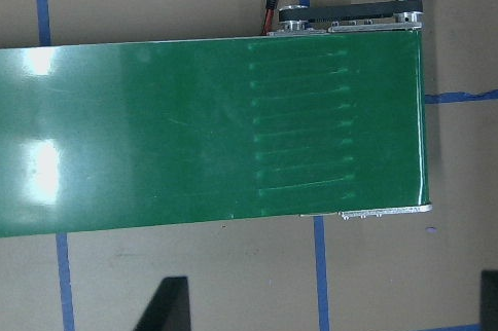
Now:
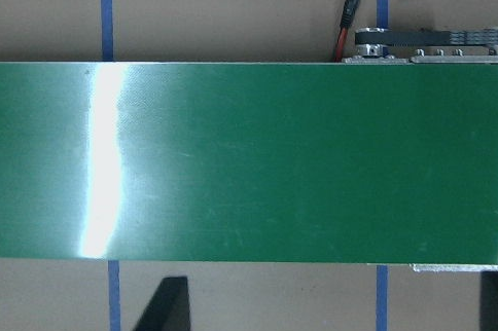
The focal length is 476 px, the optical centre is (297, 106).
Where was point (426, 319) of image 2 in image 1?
[362, 270]
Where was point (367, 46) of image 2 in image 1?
[290, 22]
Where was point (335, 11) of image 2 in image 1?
out of view
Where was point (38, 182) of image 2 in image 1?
out of view
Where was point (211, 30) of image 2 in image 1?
[146, 16]
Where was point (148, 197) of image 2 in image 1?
[93, 171]
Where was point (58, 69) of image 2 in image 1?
out of view
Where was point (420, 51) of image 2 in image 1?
[335, 23]
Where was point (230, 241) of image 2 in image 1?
[175, 205]
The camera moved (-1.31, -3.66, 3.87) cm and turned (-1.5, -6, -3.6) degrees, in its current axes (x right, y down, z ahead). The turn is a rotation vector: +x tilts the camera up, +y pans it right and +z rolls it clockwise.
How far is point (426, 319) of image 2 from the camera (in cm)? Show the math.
Match in image 1: (362, 270)
Lens distortion: small
With the camera's turn undone = (362, 270) rotated by (1.5, 6, 3.6) degrees = (403, 264)
Shift in y = 264 - 319 = -55 px
Pixels from centre = 264 - 106 = 158 px
Depth = (focal length * move down - pixels from centre * move ahead) / shift = (476 * (-3.66) - 158 * 3.87) / (-55) = (-1742.16 - 611.46) / (-55) = -2353.62 / (-55) = 42.8 cm
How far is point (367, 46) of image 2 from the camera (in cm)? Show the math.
Match in image 1: (290, 22)
Lens distortion: small
With the camera's turn undone = (290, 22) rotated by (1.5, 6, 3.6) degrees = (346, 10)
Shift in y = 10 - 46 = -36 px
Pixels from centre = 10 - 106 = -96 px
Depth = (focal length * move down - pixels from centre * move ahead) / shift = (476 * (-3.66) - (-96) * 3.87) / (-36) = (-1742.16 - (-371.52)) / (-36) = -1370.64 / (-36) = 38.1 cm
